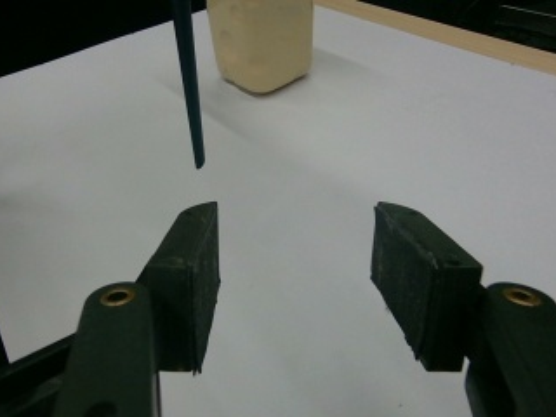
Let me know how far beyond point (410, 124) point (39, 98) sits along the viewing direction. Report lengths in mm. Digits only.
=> 73
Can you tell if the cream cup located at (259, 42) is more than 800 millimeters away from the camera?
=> No.
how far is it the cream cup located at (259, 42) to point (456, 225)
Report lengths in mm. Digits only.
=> 221
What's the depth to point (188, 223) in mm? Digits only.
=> 90
